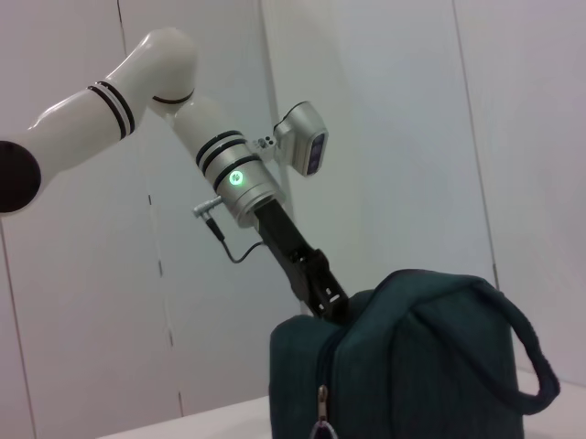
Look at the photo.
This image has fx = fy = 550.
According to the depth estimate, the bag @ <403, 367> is 0.3 m from the camera.
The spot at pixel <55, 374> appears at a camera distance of 1.5 m.
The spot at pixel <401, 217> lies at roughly 1.0 m from the camera.
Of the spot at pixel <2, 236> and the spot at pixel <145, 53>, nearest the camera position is the spot at pixel <145, 53>.
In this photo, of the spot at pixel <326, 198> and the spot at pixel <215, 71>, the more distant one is the spot at pixel <215, 71>.
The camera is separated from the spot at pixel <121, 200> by 1.5 m.
